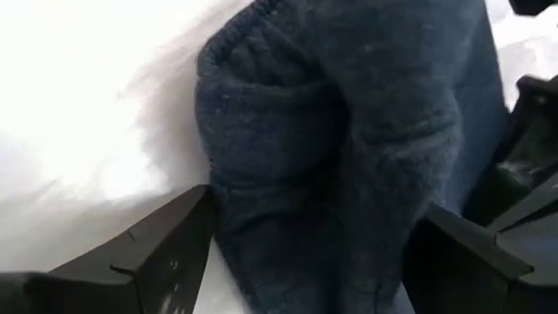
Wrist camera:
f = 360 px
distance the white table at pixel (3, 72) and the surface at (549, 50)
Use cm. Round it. 34 centimetres
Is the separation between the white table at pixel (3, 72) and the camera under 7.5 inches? yes
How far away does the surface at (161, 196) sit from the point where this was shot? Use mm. 105 millimetres
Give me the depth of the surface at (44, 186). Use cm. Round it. 9 centimetres
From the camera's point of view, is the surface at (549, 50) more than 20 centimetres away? yes
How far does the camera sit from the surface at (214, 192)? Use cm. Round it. 11 centimetres
